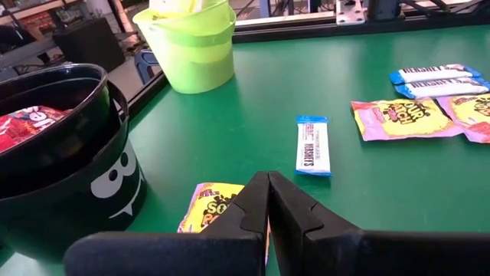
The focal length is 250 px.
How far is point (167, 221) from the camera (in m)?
0.215
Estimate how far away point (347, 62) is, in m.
0.383
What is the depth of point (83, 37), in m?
2.830
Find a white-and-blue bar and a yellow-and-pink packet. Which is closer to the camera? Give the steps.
White-and-blue bar: pixel (312, 144), depth ≈ 24.5 cm
Yellow-and-pink packet: pixel (210, 211), depth ≈ 20.3 cm
Depths: 20.3 < 24.5
Closer to the camera: yellow-and-pink packet
